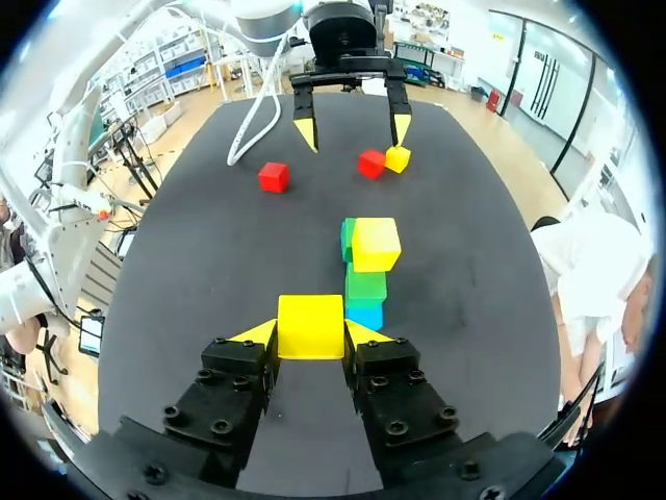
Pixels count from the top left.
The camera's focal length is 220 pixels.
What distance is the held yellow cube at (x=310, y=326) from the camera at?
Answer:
About 3.6 in
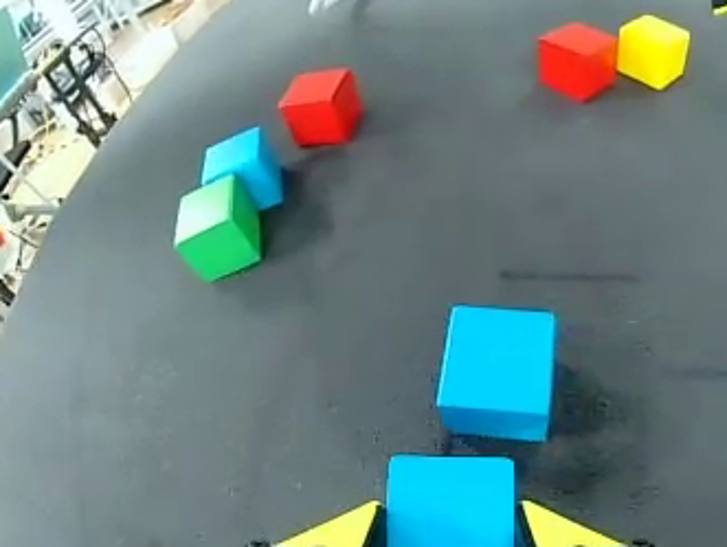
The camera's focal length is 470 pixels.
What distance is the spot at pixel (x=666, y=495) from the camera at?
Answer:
About 4.1 in
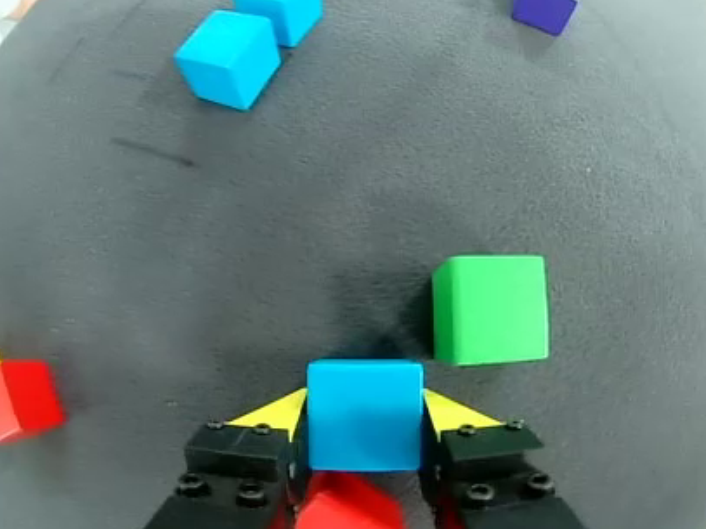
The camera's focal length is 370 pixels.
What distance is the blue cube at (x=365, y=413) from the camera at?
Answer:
About 3.6 in
